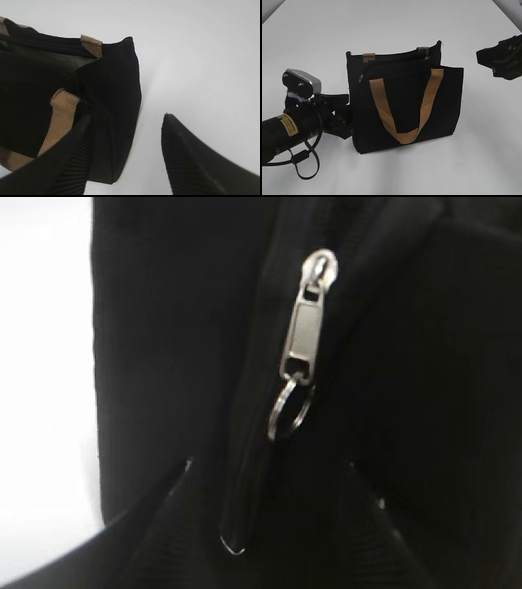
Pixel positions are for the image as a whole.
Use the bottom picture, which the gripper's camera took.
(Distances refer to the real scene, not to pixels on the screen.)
the spot at pixel x=14, y=443 to the spot at pixel x=10, y=274 straight line: 6.4 inches.
nearer to lens (the spot at pixel x=188, y=475 / the spot at pixel x=10, y=274): The spot at pixel x=188, y=475.
camera range to the spot at pixel x=14, y=443: 8.1 inches.
the spot at pixel x=21, y=248 range from camera: 13.4 inches.
lens-to-spot at pixel x=176, y=549 distance: 3.6 inches.
the spot at pixel x=49, y=269 range from camera: 12.5 inches.
point-to-point distance the spot at pixel x=188, y=475–the spot at pixel x=49, y=269: 11.2 inches.
the spot at pixel x=28, y=261 to the spot at pixel x=21, y=248 dist: 1.0 inches.
